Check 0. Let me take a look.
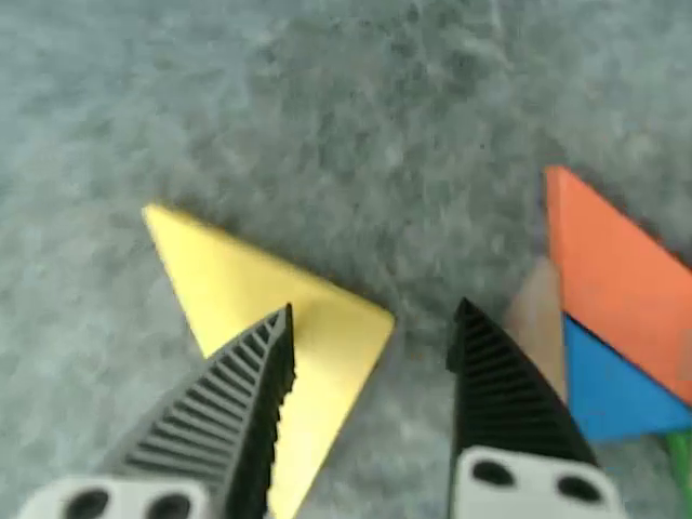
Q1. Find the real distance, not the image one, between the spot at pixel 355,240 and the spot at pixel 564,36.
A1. 2.7 in.

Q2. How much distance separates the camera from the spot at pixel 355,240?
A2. 5.0 in.

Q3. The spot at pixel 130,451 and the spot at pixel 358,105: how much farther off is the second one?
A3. 1.6 in.

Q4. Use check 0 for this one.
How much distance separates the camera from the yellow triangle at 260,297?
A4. 5.0 in.

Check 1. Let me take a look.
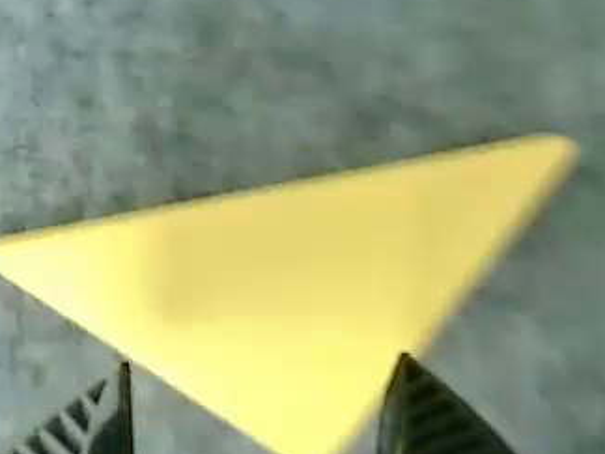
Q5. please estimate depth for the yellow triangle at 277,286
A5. 5.6 in.

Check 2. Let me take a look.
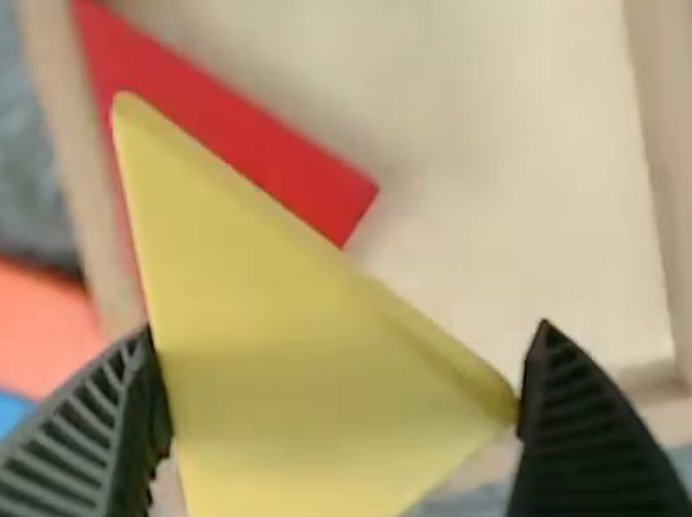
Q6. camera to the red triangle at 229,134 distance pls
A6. 6.1 in.

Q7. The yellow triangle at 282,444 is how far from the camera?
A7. 4.6 in.

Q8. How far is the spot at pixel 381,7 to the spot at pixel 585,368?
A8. 3.3 in.

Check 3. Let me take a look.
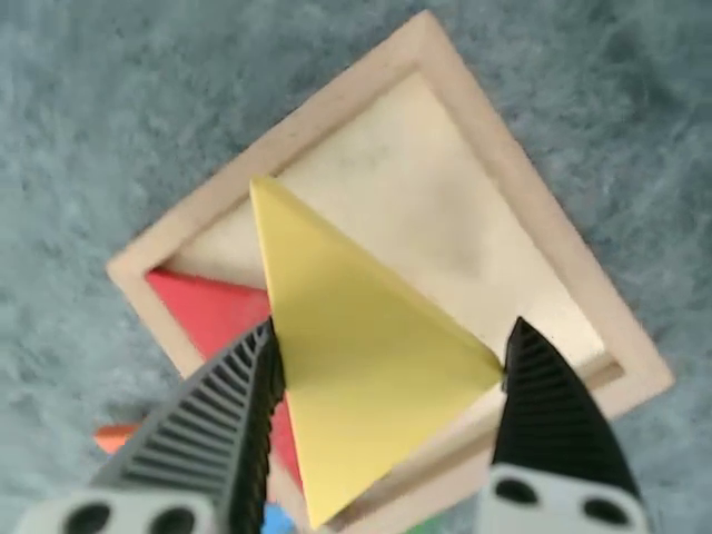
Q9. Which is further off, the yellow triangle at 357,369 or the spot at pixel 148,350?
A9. The spot at pixel 148,350.

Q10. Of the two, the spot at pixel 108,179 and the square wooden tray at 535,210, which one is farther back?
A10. The spot at pixel 108,179.

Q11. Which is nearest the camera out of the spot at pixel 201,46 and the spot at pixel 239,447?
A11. The spot at pixel 239,447.

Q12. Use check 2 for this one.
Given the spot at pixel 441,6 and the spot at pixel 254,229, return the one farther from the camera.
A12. The spot at pixel 441,6.

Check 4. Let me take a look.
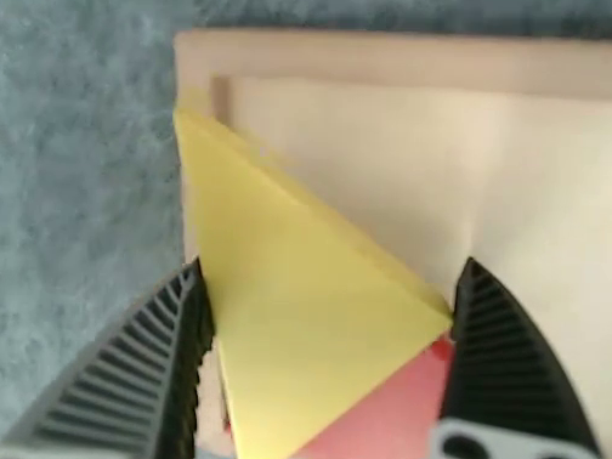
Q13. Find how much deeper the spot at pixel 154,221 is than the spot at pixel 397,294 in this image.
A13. 1.7 in.

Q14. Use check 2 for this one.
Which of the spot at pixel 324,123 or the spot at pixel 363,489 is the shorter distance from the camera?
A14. The spot at pixel 363,489.

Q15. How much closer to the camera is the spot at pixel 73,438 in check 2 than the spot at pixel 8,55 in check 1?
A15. 1.5 in.

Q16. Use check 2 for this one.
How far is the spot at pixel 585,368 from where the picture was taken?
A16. 4.5 in.

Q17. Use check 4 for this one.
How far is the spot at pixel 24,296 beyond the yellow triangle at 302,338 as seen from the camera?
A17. 2.3 in.

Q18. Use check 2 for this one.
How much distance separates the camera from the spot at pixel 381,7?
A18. 6.3 in.

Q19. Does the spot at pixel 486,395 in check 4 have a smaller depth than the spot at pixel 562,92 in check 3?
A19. Yes.

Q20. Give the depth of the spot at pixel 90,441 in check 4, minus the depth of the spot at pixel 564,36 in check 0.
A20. -1.5 in.

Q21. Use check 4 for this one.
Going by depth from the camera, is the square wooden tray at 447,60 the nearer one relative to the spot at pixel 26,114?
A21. Yes.

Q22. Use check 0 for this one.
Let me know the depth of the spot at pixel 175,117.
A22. 4.9 in.

